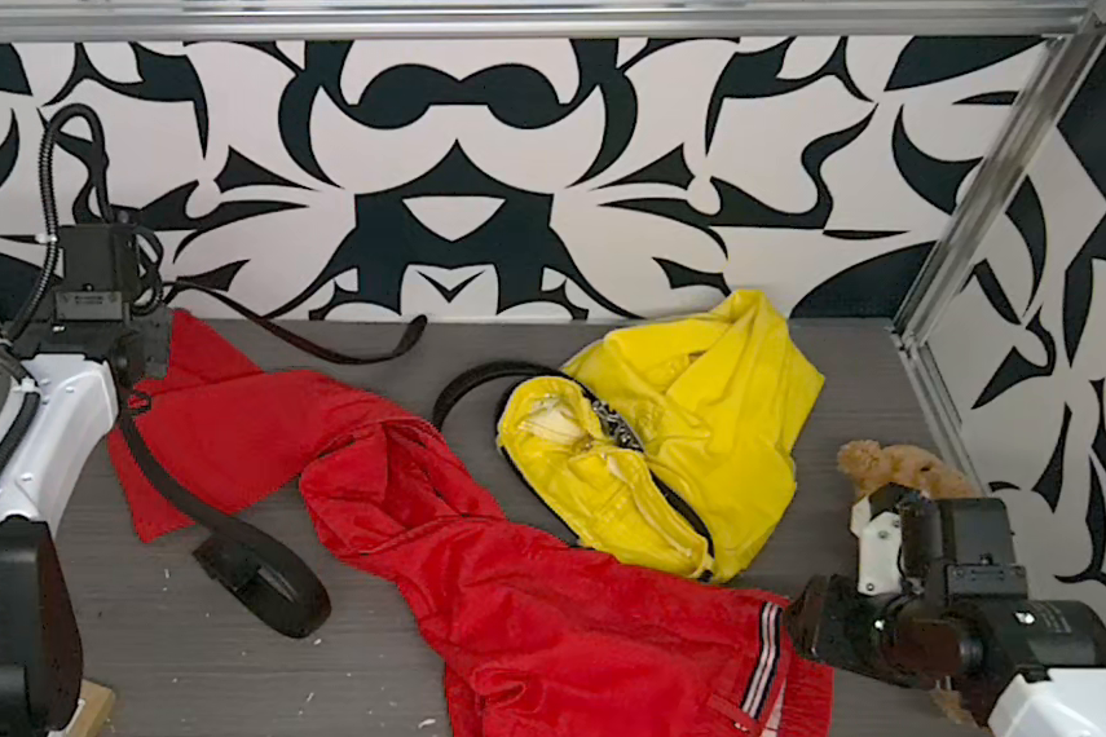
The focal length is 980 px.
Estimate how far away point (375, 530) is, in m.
0.973
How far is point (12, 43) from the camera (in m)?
0.976
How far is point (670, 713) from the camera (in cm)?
84.8
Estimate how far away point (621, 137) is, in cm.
107.2
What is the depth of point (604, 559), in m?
0.981
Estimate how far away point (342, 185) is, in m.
1.116
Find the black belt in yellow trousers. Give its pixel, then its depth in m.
(453, 391), 1.132 m
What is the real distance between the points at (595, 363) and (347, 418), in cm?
28.4
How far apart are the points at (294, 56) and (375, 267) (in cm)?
28.5
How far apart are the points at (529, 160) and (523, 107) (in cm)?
6.9
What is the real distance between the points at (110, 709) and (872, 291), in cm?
102.2
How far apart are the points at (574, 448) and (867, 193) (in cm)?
45.0
